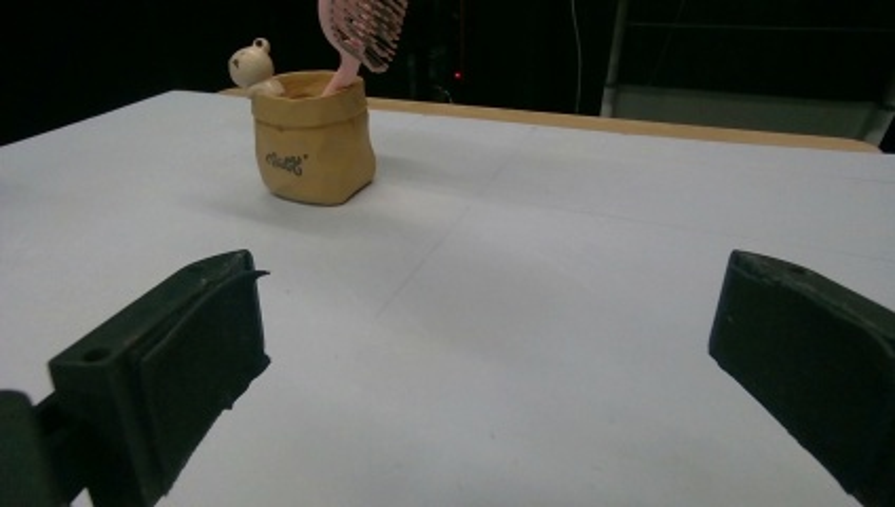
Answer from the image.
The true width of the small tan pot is 8 cm.
